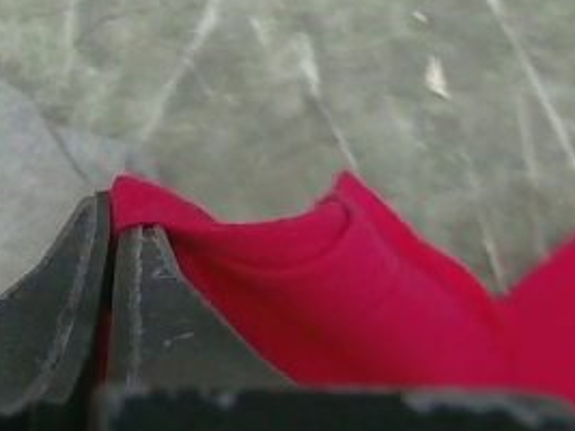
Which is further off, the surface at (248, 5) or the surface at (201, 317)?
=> The surface at (248, 5).
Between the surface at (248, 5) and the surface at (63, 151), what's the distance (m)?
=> It's about 0.121m.
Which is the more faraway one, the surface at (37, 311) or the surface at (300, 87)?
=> Looks like the surface at (300, 87).
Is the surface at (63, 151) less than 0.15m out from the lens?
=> No.
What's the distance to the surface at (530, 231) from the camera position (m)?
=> It's roughly 0.390m from the lens.
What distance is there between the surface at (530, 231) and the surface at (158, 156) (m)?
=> Around 0.166m, point to point.
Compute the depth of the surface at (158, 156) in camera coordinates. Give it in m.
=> The depth is 0.365m.
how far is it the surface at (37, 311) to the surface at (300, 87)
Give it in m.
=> Roughly 0.303m.
